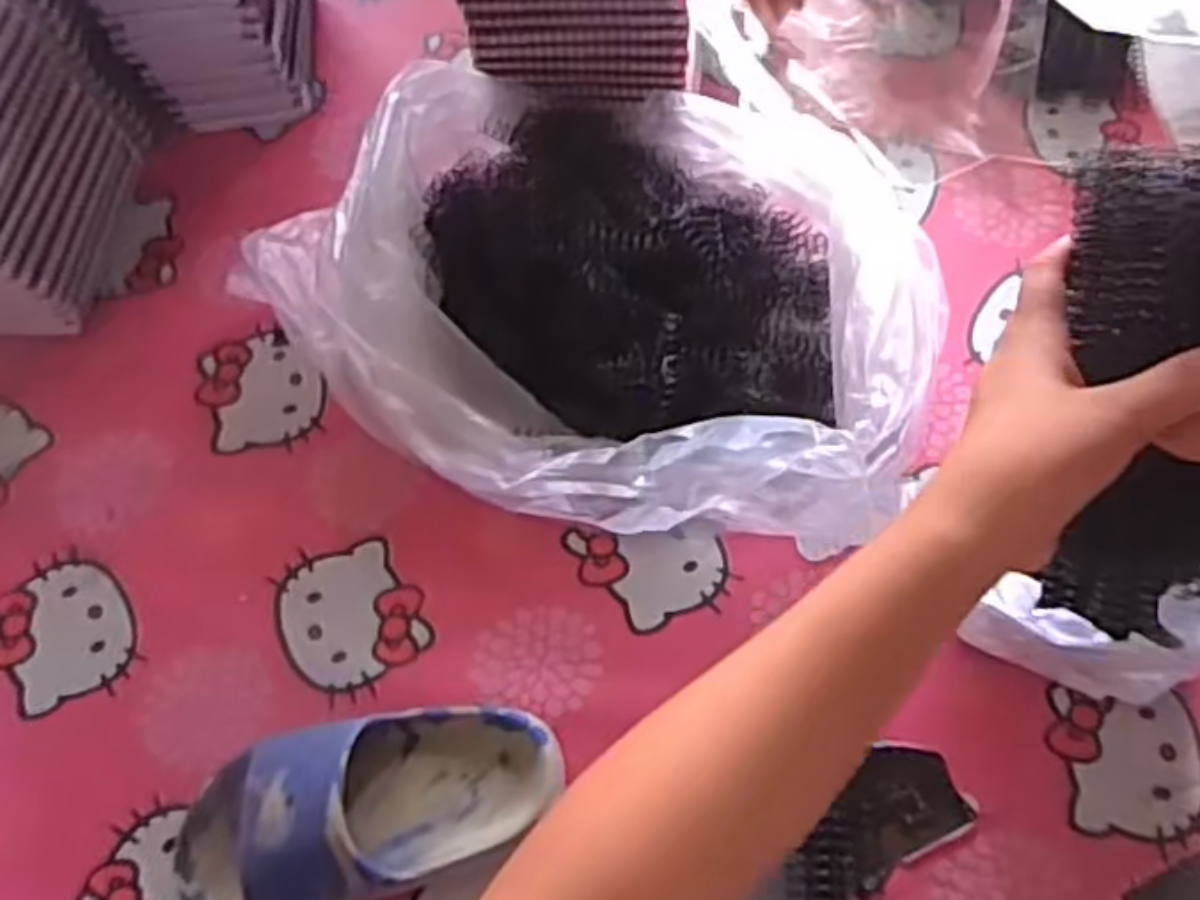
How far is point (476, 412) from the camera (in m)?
0.560
